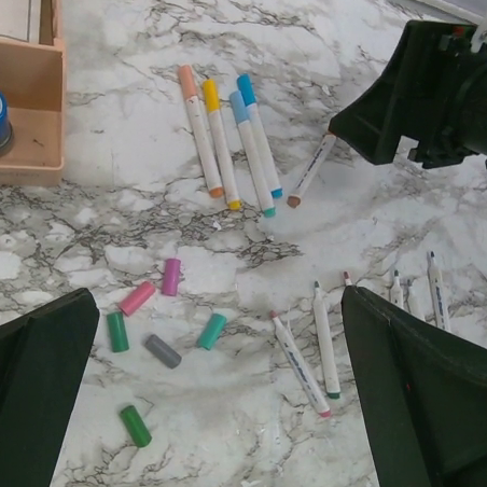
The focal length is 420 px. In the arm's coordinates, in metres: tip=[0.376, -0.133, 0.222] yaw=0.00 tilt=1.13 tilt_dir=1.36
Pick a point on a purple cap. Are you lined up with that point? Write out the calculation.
Purple cap: at (171, 276)
Spot straight below the gripper: (122, 316)
Gap right in the image ≈ 0.038 m
Gap up in the image ≈ 0.033 m
Image right, in the arm's axes = (cos(yaw), sin(yaw)) = (cos(0.00), sin(0.00)) = (1.000, 0.000)
Image up, in the arm's axes = (-sin(yaw), cos(yaw)) = (0.000, 1.000)
Move = gap right × image right + gap up × image up = 0.038 × (1.000, 0.000) + 0.033 × (0.000, 1.000) = (0.038, 0.033) m
Target = tip + move = (0.376, -0.133) + (0.038, 0.033) = (0.414, -0.100) m
Distance to move = √(0.038² + 0.033²) = 0.050 m
Lined up (within 0.02 m)? 0.050 ≥ 0.02, so no
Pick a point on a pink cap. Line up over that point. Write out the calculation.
Pink cap: at (144, 291)
Spot straight below the gripper: (122, 316)
Gap right in the image ≈ 0.017 m
Gap up in the image ≈ 0.020 m
Image right, in the arm's axes = (cos(yaw), sin(yaw)) = (cos(0.00), sin(0.00)) = (1.000, 0.000)
Image up, in the arm's axes = (-sin(yaw), cos(yaw)) = (0.000, 1.000)
Move = gap right × image right + gap up × image up = 0.017 × (1.000, 0.000) + 0.020 × (0.000, 1.000) = (0.017, 0.020) m
Target = tip + move = (0.376, -0.133) + (0.017, 0.020) = (0.393, -0.113) m
Distance to move = √(0.017² + 0.020²) = 0.026 m
Lined up to begin with (within 0.02 m)? 0.026 ≥ 0.02, so no
